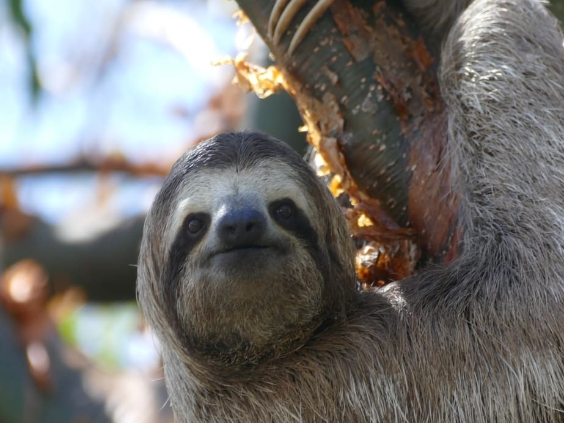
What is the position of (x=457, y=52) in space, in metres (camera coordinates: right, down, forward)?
(0.90, -0.82, 4.77)

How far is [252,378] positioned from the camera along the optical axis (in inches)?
186

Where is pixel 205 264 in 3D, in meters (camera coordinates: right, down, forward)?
(-0.37, 0.26, 4.47)

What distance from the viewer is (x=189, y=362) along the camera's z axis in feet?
15.8

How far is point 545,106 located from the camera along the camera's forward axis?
440 cm

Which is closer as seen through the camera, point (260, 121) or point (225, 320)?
point (225, 320)

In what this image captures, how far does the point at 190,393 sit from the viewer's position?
4891 mm

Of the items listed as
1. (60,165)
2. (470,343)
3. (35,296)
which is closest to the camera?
(470,343)

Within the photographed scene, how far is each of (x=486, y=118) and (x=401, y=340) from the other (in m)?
1.16

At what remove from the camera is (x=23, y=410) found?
9526 mm

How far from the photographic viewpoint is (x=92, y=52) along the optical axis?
18021 mm

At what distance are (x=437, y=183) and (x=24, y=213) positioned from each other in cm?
849

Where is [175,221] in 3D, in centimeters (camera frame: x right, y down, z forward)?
(-54, 5, 470)

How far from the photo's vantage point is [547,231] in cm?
436

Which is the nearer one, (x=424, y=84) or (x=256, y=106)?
(x=424, y=84)

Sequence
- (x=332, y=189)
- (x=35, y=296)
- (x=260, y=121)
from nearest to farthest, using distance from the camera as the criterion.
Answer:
(x=332, y=189)
(x=260, y=121)
(x=35, y=296)

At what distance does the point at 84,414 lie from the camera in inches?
381

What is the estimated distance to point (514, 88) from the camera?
4.55 meters

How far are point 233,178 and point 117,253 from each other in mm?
6959

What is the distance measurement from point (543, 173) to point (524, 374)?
3.06 feet

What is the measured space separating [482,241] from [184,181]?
4.93 ft

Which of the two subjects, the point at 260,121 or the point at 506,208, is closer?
the point at 506,208

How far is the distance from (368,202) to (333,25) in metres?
0.92
